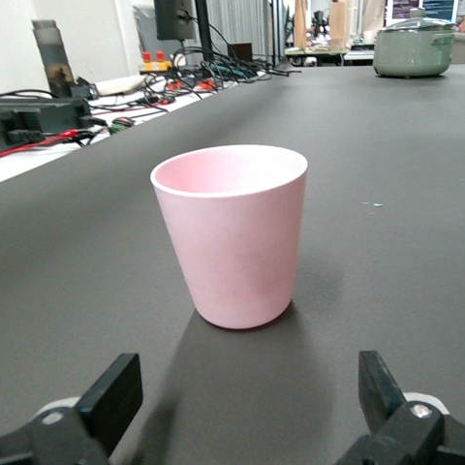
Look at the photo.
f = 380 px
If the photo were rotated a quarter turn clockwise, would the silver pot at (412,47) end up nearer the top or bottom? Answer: bottom
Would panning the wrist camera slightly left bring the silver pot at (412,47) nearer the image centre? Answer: no
